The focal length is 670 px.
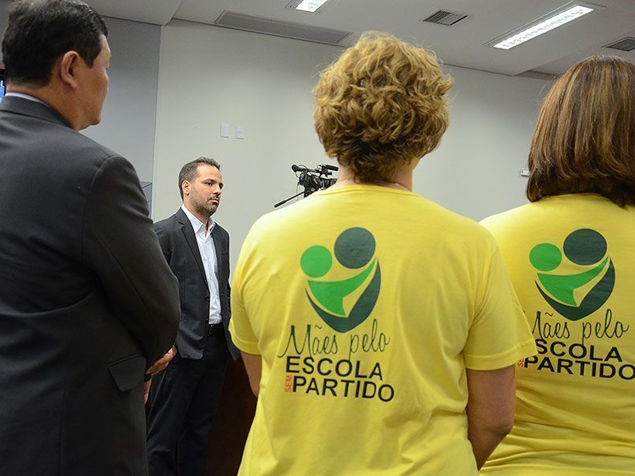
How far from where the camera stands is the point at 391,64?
3.52 ft

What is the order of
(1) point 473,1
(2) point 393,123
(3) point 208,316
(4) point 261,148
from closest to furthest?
(2) point 393,123, (3) point 208,316, (1) point 473,1, (4) point 261,148

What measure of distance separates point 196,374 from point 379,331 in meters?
2.56

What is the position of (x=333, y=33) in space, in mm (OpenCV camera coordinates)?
(154, -1977, 6418)

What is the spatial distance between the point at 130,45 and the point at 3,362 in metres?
5.21

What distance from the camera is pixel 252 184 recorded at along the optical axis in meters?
6.43

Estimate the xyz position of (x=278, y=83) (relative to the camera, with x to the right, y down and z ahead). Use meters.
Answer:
(-0.39, -1.54, 6.61)

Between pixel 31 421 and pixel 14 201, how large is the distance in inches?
15.7

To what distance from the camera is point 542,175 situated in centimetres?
121

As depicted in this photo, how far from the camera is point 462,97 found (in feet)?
24.5

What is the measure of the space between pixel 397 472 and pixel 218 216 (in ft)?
17.7

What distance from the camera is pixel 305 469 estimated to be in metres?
1.01

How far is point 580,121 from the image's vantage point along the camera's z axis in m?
1.19

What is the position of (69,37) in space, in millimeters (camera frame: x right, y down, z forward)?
(-495, -399, 1325)

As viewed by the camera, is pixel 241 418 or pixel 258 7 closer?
pixel 241 418

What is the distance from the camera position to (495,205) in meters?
7.67

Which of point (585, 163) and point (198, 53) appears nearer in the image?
point (585, 163)

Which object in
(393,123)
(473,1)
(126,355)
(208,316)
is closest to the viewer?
(393,123)

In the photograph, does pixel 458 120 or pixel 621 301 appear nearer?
pixel 621 301

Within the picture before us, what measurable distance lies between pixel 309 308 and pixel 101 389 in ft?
1.59

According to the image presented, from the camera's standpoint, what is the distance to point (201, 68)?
628cm

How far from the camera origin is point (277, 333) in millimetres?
1059

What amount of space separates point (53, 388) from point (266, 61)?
5.71m
